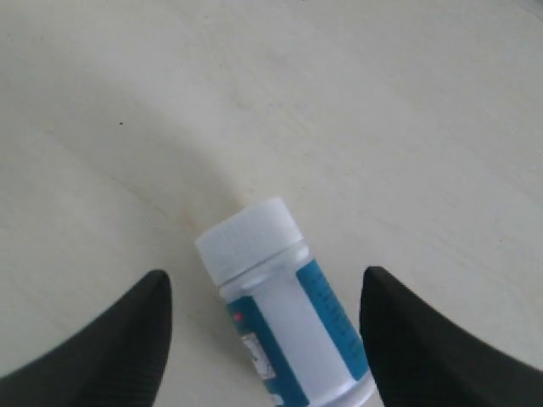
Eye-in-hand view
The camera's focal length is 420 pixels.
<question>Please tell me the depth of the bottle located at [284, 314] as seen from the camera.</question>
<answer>0.126 meters</answer>
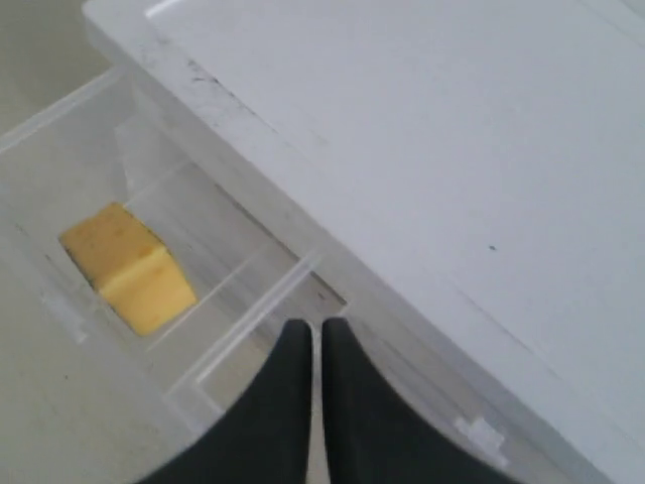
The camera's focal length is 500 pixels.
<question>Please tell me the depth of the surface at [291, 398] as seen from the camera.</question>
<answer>0.082 meters</answer>
